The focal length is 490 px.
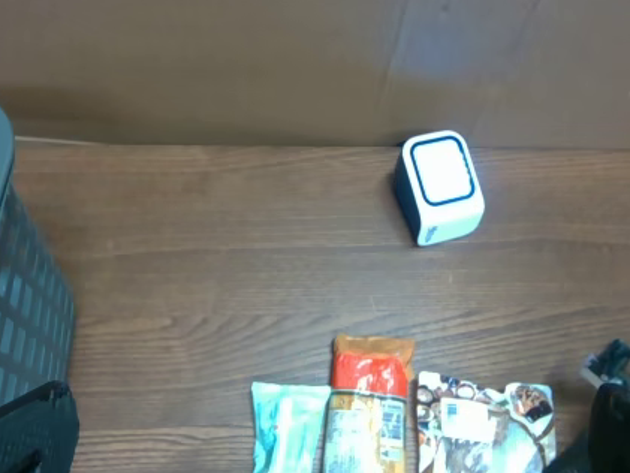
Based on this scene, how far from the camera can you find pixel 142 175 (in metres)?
0.666

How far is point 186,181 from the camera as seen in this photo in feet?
2.184

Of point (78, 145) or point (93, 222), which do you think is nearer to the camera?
point (93, 222)

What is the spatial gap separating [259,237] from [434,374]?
27.4 cm

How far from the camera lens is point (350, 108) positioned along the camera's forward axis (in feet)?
2.161

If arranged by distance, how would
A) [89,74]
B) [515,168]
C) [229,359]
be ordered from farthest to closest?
[515,168]
[89,74]
[229,359]

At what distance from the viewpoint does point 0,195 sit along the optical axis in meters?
0.332

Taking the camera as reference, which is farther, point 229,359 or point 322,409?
point 229,359

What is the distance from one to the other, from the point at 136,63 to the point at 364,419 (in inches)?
18.99

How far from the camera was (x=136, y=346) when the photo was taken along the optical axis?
556 millimetres

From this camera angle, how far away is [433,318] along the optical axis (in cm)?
59.6

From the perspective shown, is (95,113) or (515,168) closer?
(95,113)

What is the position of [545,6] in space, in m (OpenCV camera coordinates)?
(0.255, -0.254, 0.526)

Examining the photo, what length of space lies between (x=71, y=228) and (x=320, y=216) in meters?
0.319

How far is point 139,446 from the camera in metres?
0.507

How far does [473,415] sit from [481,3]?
44.5 centimetres

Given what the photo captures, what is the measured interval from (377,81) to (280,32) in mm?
141

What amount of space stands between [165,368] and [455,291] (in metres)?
0.362

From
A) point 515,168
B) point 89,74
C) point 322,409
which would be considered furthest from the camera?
point 515,168

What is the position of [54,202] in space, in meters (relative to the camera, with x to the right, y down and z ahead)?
(-0.338, -0.044, 0.637)

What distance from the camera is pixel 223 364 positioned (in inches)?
21.78

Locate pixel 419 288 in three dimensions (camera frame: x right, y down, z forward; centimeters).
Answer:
(13.3, 6.6, 61.4)

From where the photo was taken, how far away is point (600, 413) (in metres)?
0.075
